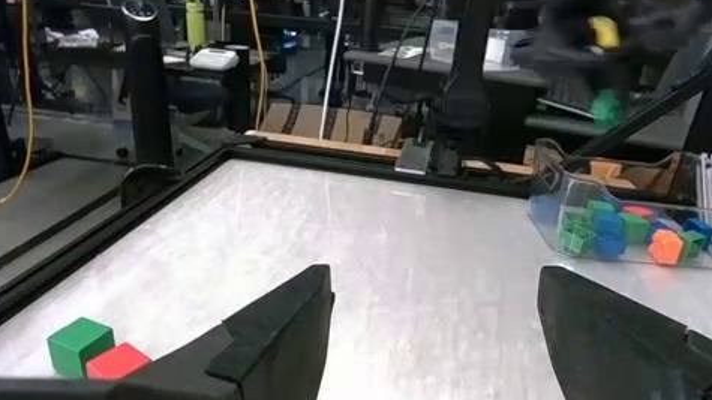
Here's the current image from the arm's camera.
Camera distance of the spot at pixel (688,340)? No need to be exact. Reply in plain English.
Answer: About 3 inches from the camera.
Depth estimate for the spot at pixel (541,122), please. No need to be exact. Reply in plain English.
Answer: Depth: 39 inches.
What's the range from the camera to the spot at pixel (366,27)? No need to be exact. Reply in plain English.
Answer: 44 inches, roughly.
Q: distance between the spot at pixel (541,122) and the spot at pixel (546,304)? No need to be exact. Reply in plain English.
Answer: Straight line: 38 inches.
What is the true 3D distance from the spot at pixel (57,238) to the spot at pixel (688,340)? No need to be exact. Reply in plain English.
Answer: 96 inches or so.
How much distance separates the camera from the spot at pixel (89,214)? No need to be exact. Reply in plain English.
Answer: 91 inches from the camera.
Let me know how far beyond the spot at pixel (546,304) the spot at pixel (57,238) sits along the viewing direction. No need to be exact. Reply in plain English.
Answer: Estimated 80 inches.
